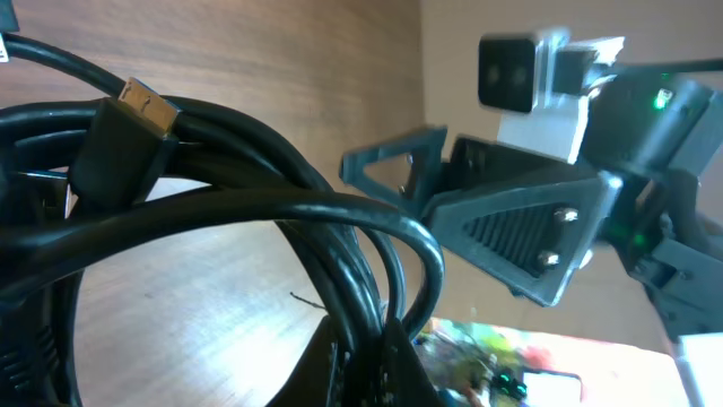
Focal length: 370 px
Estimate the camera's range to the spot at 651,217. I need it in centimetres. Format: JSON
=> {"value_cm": 23.2}
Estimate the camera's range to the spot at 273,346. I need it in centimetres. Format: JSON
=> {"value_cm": 39.5}
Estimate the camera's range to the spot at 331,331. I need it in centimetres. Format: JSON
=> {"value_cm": 8.2}
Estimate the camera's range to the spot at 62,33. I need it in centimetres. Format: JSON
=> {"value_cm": 21.4}
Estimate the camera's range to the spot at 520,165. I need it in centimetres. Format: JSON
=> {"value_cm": 19.7}
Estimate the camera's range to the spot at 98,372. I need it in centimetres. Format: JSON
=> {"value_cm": 23.8}
